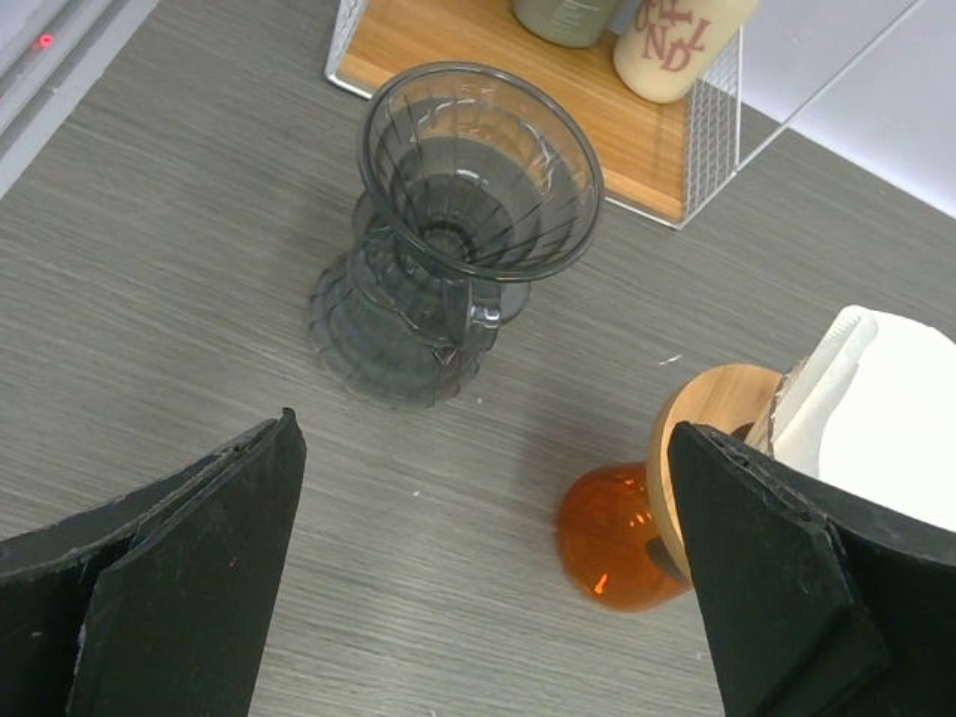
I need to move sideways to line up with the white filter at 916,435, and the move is 147 millimetres right.
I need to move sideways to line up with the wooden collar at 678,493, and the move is 42 millimetres right.
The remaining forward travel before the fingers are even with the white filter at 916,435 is 41 millimetres.
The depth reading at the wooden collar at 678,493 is 143 millimetres.
